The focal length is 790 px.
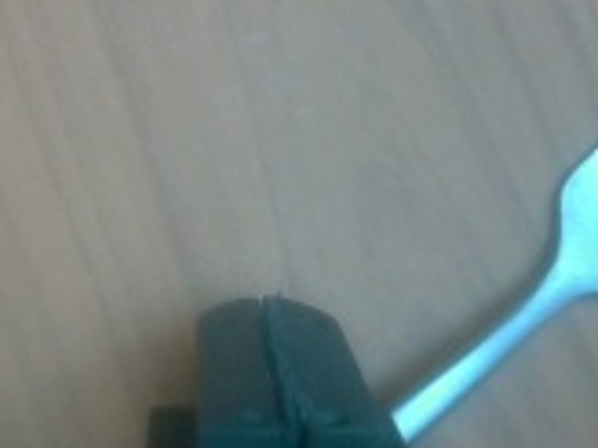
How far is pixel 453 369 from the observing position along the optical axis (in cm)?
12.1

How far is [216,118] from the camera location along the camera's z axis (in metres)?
0.116

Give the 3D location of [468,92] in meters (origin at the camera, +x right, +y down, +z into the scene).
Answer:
(0.025, -0.019, 0.127)

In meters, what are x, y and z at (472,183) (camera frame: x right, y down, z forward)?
(0.025, -0.006, 0.125)

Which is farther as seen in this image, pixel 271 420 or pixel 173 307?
pixel 173 307

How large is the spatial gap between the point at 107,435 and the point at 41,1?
6.2 cm

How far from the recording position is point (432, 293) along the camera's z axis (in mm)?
122

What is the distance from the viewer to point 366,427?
0.250 ft

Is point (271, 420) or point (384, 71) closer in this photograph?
point (271, 420)

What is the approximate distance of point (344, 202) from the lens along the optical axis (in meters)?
0.120

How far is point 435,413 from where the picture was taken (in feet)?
0.390

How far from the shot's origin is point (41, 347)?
0.349 ft

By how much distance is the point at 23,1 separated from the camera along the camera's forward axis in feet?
0.360

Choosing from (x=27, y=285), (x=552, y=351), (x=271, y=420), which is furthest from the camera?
(x=552, y=351)

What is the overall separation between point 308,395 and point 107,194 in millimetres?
47

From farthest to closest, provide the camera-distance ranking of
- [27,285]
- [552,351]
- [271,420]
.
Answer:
[552,351]
[27,285]
[271,420]

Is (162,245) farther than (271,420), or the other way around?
(162,245)

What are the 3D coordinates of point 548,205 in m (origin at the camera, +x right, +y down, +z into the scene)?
(0.038, -0.002, 0.129)

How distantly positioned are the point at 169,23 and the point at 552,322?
73 millimetres

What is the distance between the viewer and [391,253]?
12.1 cm

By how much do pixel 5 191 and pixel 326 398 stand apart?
0.184ft

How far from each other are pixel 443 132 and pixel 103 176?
0.051 m

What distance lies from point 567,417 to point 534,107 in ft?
0.158
